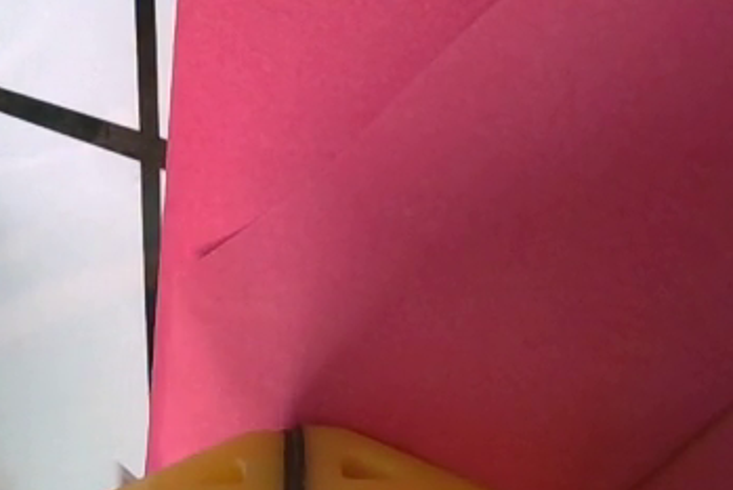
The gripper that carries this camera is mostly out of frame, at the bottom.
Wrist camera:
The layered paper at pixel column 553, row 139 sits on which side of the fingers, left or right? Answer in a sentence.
To center on the layered paper at pixel column 553, row 139, the arm must translate right.
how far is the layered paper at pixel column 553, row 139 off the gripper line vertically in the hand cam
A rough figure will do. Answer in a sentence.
The gripper's vertical error to the layered paper at pixel column 553, row 139, expressed in its own frame, is 45 millimetres up.
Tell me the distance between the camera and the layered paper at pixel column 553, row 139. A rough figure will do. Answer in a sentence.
The layered paper at pixel column 553, row 139 has a depth from the camera of 66 millimetres.
